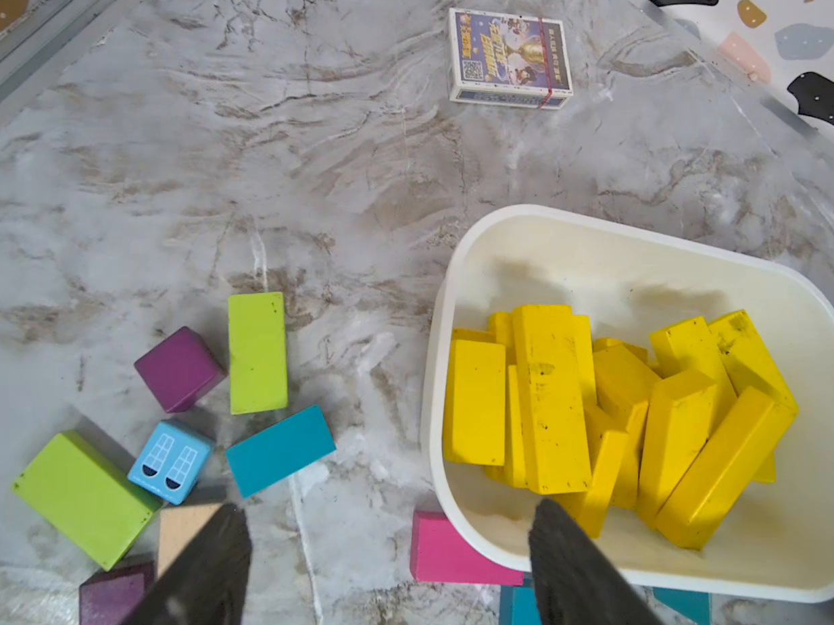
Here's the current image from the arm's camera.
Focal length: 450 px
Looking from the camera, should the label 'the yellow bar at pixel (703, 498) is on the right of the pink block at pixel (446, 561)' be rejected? no
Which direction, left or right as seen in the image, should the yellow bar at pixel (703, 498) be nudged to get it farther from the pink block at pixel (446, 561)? right
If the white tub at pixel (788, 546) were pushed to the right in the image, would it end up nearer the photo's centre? no
